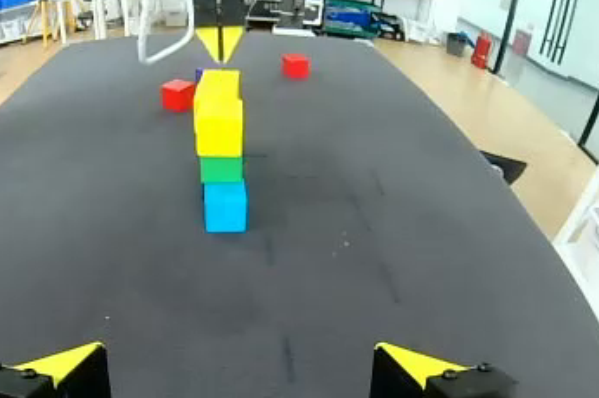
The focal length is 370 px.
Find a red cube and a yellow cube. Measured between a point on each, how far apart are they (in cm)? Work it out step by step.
Red cube: at (179, 94), depth ~ 41.0 cm
Yellow cube: at (217, 116), depth ~ 22.9 cm
Gap in the image plane ~ 10.5 cm
Depth gap = 41.0 - 22.9 = 18.1 cm
Total distance = sqrt(gap in the image plane**2 + depth gap**2) = sqrt(10.5**2 + 18.1**2) = 20.9 cm
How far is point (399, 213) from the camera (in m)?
0.30
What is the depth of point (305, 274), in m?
0.25
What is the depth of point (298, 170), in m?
0.34
